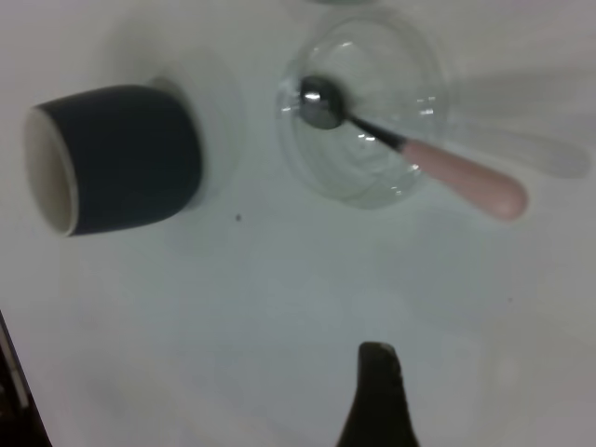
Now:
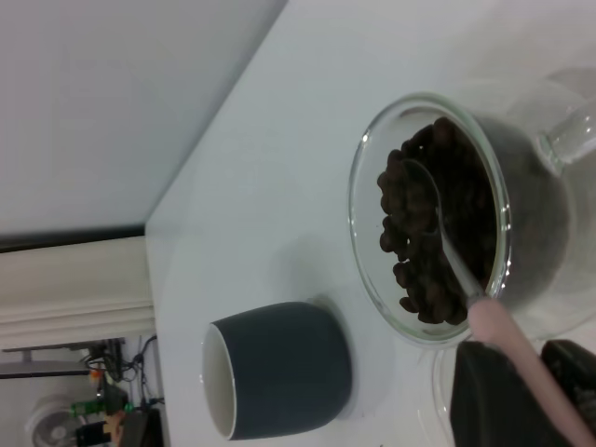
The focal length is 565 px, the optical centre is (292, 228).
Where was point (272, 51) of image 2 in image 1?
out of view
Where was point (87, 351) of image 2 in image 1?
out of view
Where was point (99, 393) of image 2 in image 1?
out of view
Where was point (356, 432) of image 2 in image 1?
[211, 215]
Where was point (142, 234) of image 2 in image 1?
out of view
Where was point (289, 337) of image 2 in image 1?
[126, 117]
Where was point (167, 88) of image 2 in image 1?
out of view
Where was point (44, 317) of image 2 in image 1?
out of view
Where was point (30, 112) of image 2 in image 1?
out of view
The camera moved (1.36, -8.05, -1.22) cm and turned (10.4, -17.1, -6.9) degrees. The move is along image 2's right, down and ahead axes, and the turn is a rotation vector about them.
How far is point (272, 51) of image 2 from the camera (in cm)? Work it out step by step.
In image 1: out of view, so can't triangulate
Estimated depth ≈ 47.3 cm
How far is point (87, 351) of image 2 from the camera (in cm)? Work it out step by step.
In image 1: out of view, so can't triangulate
Estimated depth ≈ 210.2 cm
